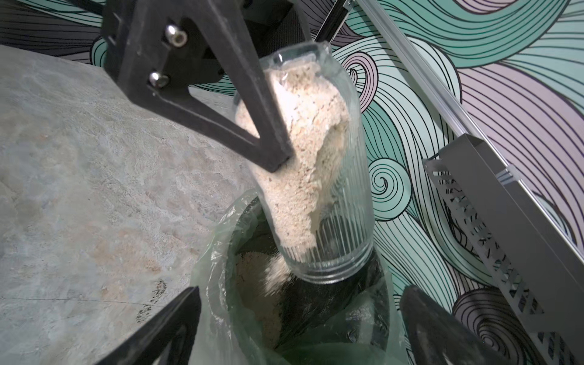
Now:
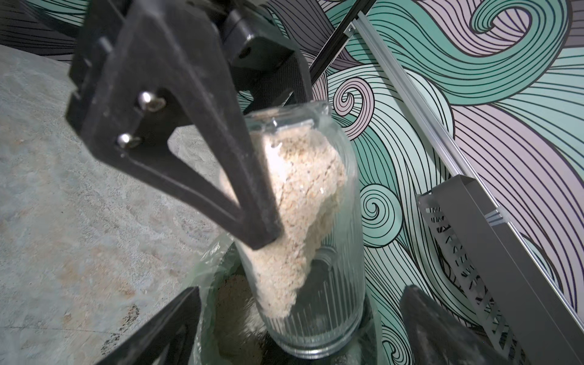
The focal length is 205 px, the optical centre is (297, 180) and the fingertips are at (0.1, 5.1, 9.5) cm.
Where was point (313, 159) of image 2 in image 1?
[317, 92]
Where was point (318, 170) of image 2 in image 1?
[322, 101]
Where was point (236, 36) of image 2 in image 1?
out of view
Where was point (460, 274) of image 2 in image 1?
[470, 234]
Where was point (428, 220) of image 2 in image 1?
[436, 182]
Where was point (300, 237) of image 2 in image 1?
[311, 161]
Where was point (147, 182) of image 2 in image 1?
[175, 119]
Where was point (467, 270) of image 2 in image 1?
[477, 227]
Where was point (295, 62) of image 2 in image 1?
[295, 15]
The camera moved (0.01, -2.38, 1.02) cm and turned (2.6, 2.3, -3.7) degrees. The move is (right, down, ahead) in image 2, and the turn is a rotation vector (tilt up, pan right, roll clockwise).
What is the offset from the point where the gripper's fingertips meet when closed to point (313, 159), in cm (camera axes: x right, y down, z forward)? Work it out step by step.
Match in image 1: (317, 92)
Lens distortion: small, but non-square pixels can throw off triangulation
Estimated depth ≈ 8.3 cm
Right of the camera = (x − centre x) × depth / focal length = (313 − 297) × 8.3 / 205 = 0.6 cm
Down from the camera = (y − centre y) × depth / focal length = (159 − 180) × 8.3 / 205 = -0.9 cm
From the fingertips = (right, down, depth) − fingertips = (0.6, -0.9, 8.3) − (0.1, 5.1, 9.5) = (0.5, -6.0, -1.2) cm
Would closing now pinch that exact spot? no
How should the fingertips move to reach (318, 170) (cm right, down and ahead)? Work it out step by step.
Match in image 1: (322, 101)
Lens distortion: small, but non-square pixels can throw off triangulation
Estimated depth ≈ 8.4 cm
Right of the camera = (x − centre x) × depth / focal length = (318 − 297) × 8.4 / 205 = 0.9 cm
Down from the camera = (y − centre y) × depth / focal length = (170 − 180) × 8.4 / 205 = -0.4 cm
From the fingertips = (right, down, depth) − fingertips = (0.9, -0.4, 8.4) − (0.1, 5.1, 9.5) = (0.8, -5.5, -1.1) cm
Would closing now pinch that exact spot? no
